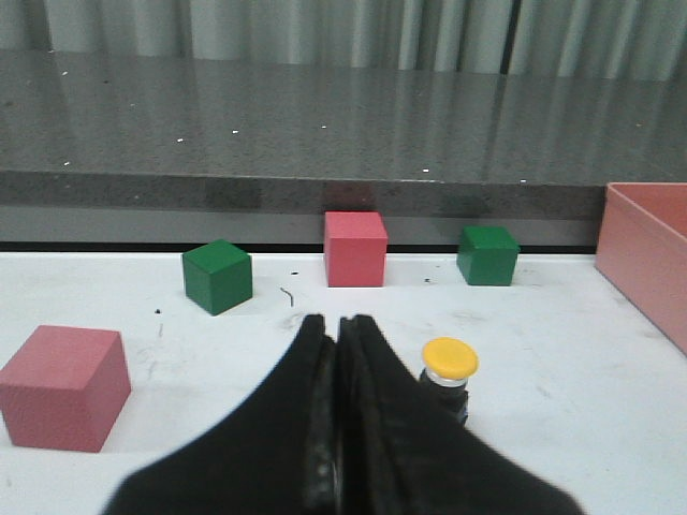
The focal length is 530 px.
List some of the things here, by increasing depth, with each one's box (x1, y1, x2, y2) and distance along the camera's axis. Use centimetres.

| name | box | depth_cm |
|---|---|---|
| red block | [0, 325, 131, 452] | 32.9 |
| green block | [181, 239, 252, 315] | 48.1 |
| red block | [324, 211, 389, 286] | 53.0 |
| red box | [596, 182, 687, 353] | 53.6 |
| green block | [457, 226, 520, 285] | 55.8 |

